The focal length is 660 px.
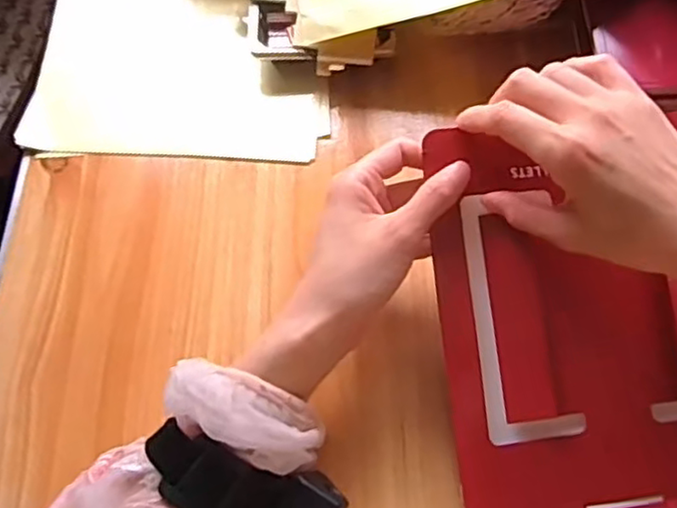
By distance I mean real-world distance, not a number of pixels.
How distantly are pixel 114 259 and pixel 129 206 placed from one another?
4.2 cm

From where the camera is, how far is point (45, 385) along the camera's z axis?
0.441 meters

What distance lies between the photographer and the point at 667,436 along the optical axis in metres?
0.363

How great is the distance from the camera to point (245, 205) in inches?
18.96

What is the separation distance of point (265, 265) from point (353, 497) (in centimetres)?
16.3

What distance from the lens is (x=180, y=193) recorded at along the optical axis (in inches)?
19.35

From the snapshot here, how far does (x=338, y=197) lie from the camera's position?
379mm

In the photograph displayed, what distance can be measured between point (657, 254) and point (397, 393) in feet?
0.585

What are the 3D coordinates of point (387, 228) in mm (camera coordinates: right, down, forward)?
(28, -14, 361)

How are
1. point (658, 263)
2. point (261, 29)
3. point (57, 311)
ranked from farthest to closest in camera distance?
point (261, 29)
point (57, 311)
point (658, 263)

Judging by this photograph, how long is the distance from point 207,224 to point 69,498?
0.200 meters

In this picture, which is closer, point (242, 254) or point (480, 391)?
point (480, 391)

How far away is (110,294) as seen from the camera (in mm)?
463

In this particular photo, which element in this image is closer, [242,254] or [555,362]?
[555,362]

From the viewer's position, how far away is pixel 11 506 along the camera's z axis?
412 mm

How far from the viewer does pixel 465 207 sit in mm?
396

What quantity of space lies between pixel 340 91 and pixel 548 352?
258mm

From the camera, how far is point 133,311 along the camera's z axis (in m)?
0.456

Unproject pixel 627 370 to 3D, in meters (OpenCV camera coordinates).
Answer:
(0.170, 0.069, 0.371)

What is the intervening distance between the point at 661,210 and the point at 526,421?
142 millimetres

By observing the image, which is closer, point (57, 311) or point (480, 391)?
point (480, 391)

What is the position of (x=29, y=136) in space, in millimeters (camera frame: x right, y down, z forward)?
(-220, -84, 513)

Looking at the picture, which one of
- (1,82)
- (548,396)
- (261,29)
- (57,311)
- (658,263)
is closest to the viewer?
(658,263)
